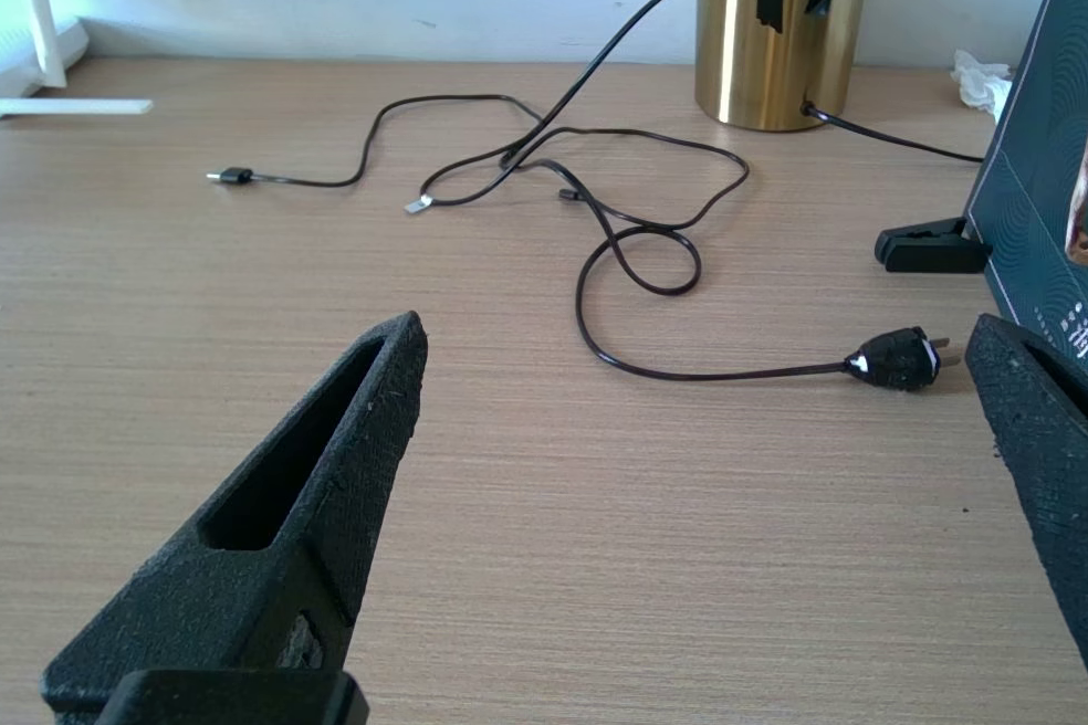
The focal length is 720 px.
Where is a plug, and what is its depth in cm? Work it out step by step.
Pixel: (897, 363)
Opposite edges: (849, 374), (938, 351)
Apparent span = sqrt((938 - 849)^2 + (374 - 351)^2) = 92 px
Actual span ≈ 4.6 cm
Depth = focal length * actual span / apparent span = 720 * 4.6 / 92 = 36.0 cm
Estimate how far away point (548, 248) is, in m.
0.447
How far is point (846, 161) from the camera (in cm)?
50.8
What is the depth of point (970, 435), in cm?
34.3
